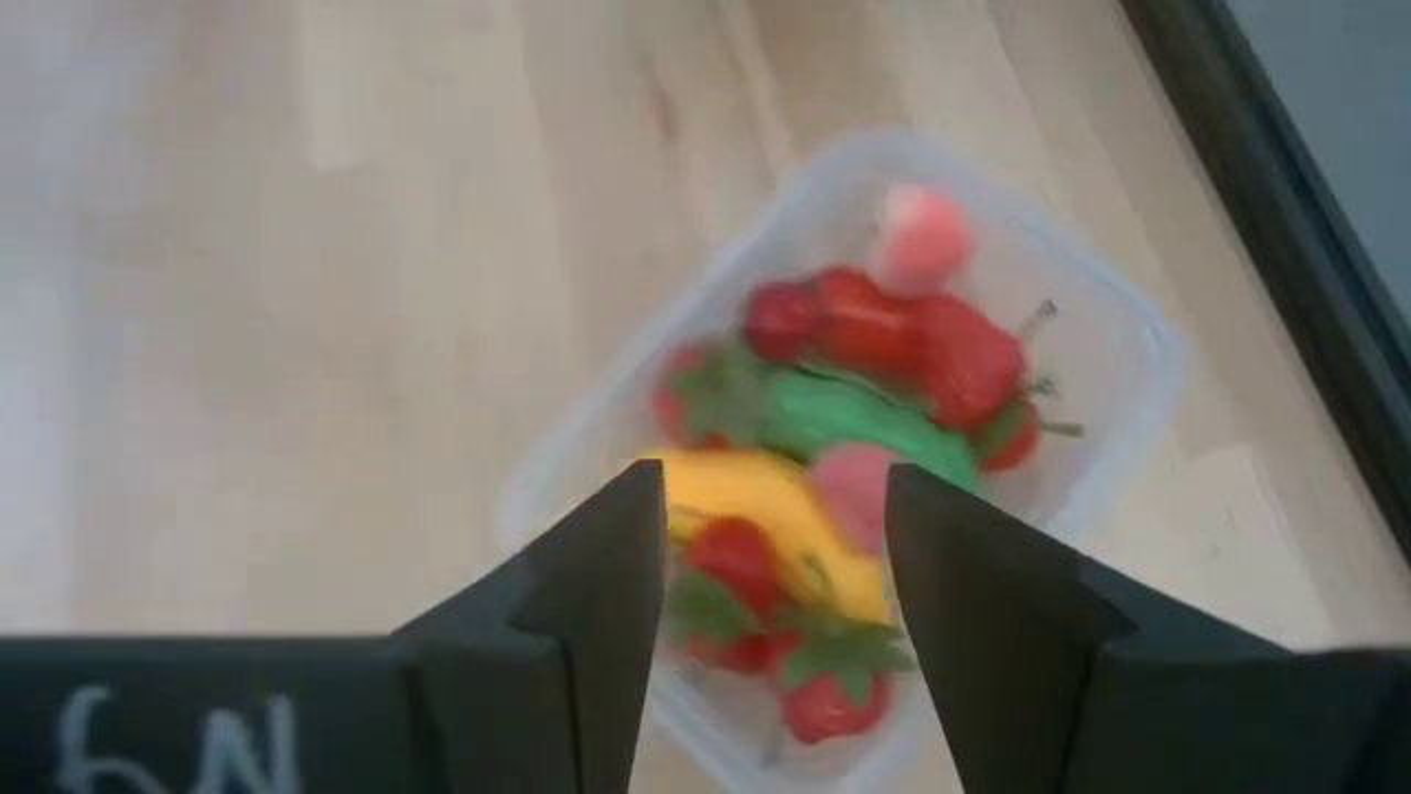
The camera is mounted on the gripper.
- Imagine wiping the image blank with a sideways stroke beginning at the right border. Does the produce @ x=922, y=252 vanish ahead of the centre point?
= yes
- If the produce @ x=922, y=252 were pushed to the right in the image, would it end up nearer the photo's centre?
= no
